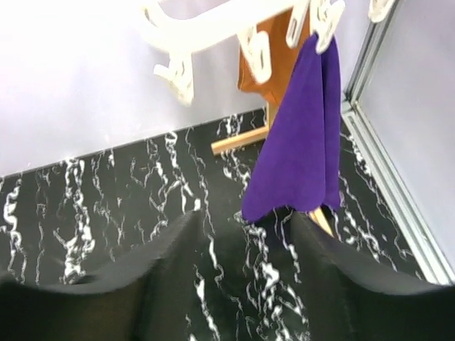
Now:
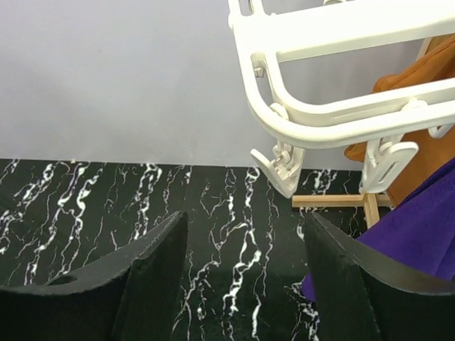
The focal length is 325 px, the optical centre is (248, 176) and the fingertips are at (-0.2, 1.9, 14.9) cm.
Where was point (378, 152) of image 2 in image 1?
[249, 47]
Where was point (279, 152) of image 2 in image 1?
[173, 70]
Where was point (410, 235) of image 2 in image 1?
[296, 122]
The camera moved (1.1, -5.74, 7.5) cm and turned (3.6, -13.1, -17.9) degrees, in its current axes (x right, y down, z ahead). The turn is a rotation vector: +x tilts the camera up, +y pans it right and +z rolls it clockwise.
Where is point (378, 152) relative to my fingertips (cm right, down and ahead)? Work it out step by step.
Match in image 1: (249, 47)
Lens distortion: small
With the camera's turn undone = (249, 47) rotated by (-3.6, 13.1, 17.9) degrees = (360, 83)
Parallax in y = 83 - 152 = -69 px
Pixels from centre = 83 - 176 = -93 px
Depth = (focal length * move down - pixels from centre * move ahead) / parallax = (325 * (-5.74) - (-93) * 7.5) / (-69) = (-1865.5 - (-697.5)) / (-69) = -1168 / (-69) = 16.9 cm
Right of the camera = (x - centre x) * depth / focal length = (378 - 248) * 16.9 / 325 = 6.8 cm
Down from the camera = (y - centre y) * depth / focal length = (152 - 176) * 16.9 / 325 = -1.2 cm
From the fingertips = (right, down, depth) - fingertips = (6.8, -1.2, 16.9) - (-0.2, 1.9, 14.9) = (7.0, -3.1, 2.0) cm
Between the fingers? no
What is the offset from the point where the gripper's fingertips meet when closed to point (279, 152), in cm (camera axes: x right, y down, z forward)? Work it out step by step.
Match in image 1: (173, 70)
Lens distortion: small
With the camera's turn undone = (173, 70) rotated by (-3.6, 13.1, 17.9) degrees = (280, 87)
Parallax in y = 87 - 152 = -65 px
Pixels from centre = 87 - 176 = -89 px
Depth = (focal length * move down - pixels from centre * move ahead) / parallax = (325 * (-5.74) - (-89) * 7.5) / (-65) = (-1865.5 - (-667.5)) / (-65) = -1198 / (-65) = 18.4 cm
Right of the camera = (x - centre x) * depth / focal length = (279 - 248) * 18.4 / 325 = 1.8 cm
Down from the camera = (y - centre y) * depth / focal length = (152 - 176) * 18.4 / 325 = -1.4 cm
From the fingertips = (right, down, depth) - fingertips = (1.8, -1.4, 18.4) - (-0.2, 1.9, 14.9) = (2.0, -3.3, 3.5) cm
Between the fingers? no
